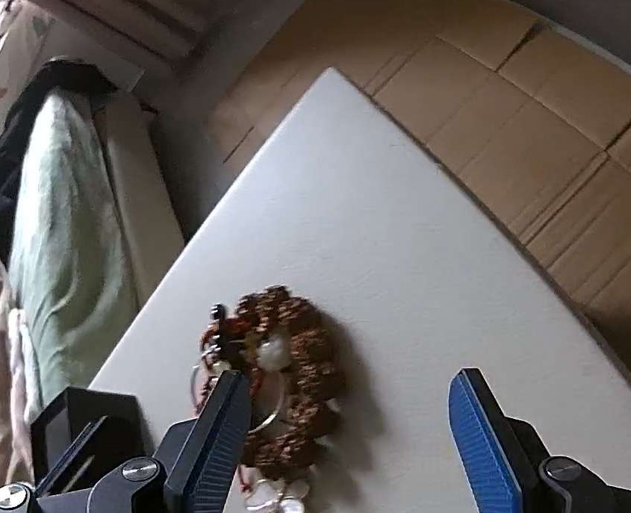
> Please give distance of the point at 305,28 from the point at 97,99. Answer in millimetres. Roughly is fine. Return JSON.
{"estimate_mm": 638}
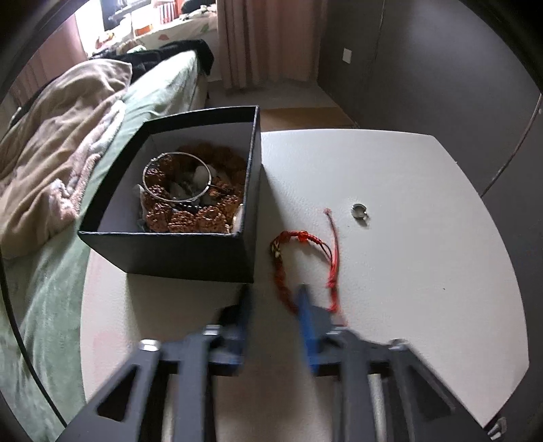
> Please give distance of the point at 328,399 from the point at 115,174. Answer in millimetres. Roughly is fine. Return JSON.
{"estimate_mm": 204}
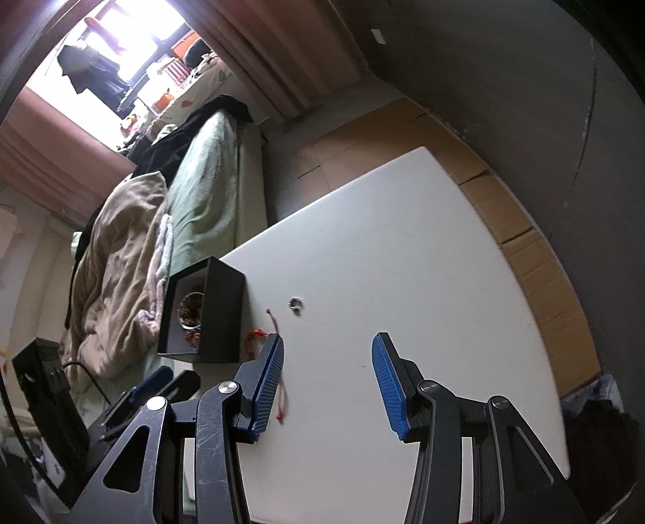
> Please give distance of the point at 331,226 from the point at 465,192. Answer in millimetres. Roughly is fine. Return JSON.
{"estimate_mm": 619}
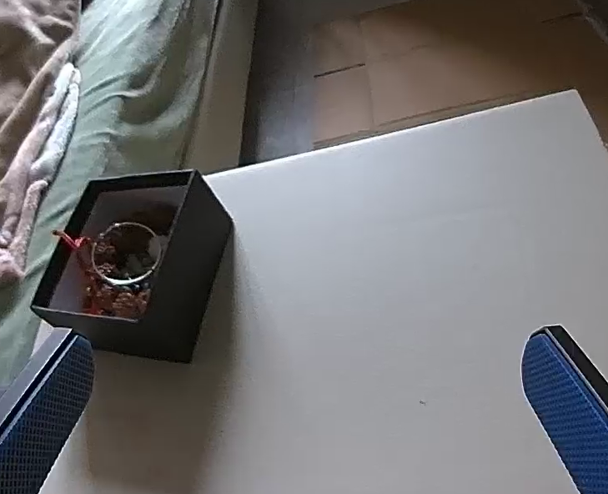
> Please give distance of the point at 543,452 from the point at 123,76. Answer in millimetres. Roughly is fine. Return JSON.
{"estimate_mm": 626}
